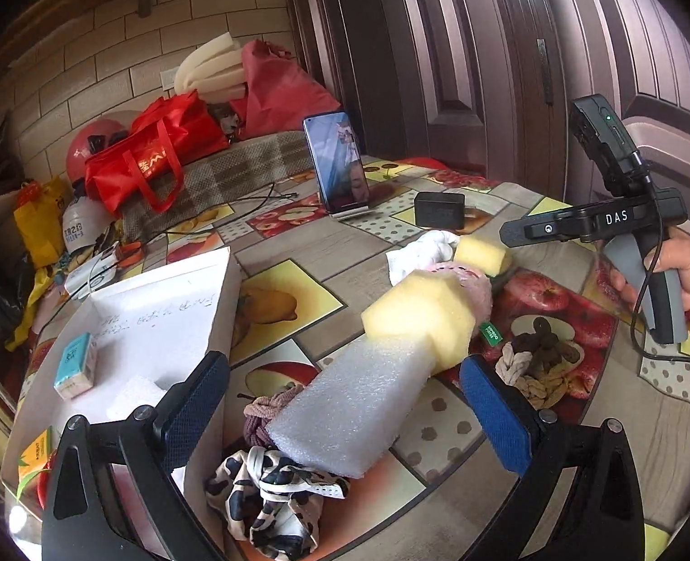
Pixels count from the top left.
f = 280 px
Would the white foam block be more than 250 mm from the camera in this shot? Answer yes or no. no
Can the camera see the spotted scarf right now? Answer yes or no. yes
